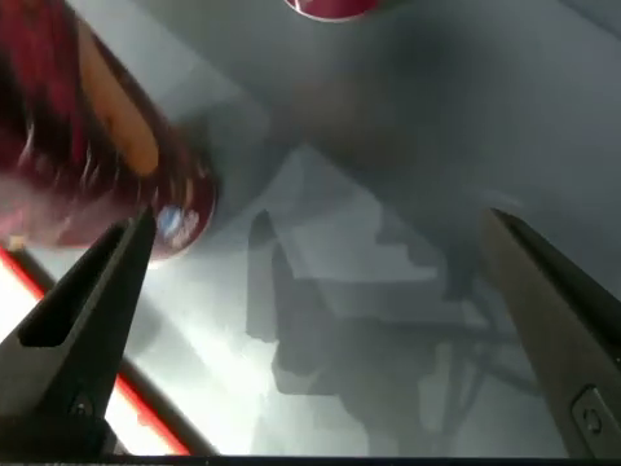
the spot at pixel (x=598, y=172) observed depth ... 9.3 inches.
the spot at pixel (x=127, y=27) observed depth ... 9.9 inches.
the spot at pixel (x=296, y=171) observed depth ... 9.1 inches.
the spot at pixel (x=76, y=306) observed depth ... 3.3 inches.
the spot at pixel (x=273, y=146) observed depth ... 9.2 inches.
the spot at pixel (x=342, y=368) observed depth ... 8.3 inches.
